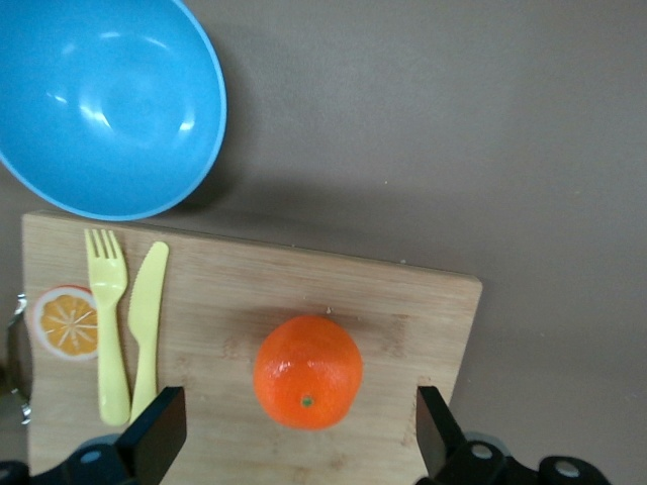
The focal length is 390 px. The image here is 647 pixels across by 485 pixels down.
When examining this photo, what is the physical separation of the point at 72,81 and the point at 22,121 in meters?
0.038

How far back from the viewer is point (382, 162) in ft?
0.920

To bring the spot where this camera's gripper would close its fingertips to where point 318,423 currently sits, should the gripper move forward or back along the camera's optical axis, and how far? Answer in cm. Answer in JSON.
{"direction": "forward", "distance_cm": 9.0}

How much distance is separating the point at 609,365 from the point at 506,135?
0.715 ft

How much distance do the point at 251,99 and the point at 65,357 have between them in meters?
0.232

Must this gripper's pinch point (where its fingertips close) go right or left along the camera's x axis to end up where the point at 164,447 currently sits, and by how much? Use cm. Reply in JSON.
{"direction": "left", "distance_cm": 4.4}

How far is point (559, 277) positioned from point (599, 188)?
73 mm

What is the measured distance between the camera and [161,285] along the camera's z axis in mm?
279

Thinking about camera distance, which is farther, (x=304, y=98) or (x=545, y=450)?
(x=545, y=450)

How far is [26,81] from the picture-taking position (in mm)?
224

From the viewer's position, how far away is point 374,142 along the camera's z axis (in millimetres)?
277

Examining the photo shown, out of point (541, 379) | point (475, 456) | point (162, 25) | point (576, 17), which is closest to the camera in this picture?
point (475, 456)

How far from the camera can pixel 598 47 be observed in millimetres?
268

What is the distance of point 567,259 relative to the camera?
30.5 centimetres

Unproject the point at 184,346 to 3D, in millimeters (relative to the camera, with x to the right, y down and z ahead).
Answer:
(-107, 75, 294)

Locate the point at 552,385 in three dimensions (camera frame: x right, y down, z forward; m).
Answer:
(0.193, 0.119, 0.333)

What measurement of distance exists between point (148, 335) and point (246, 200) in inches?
4.86

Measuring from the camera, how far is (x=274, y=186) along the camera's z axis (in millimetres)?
281

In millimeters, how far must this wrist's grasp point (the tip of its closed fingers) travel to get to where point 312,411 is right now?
94

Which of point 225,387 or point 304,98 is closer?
point 304,98

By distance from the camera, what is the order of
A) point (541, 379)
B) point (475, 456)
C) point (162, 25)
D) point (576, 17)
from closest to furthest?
point (475, 456)
point (162, 25)
point (576, 17)
point (541, 379)

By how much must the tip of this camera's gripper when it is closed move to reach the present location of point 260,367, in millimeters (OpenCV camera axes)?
(-33, 17, 93)

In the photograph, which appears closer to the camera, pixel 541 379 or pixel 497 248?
pixel 497 248

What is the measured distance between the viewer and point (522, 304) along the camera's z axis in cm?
31.3

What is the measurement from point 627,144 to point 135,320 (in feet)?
1.254

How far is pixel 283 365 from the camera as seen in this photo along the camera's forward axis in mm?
246

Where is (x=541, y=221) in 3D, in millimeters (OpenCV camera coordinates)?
(163, -19, 297)
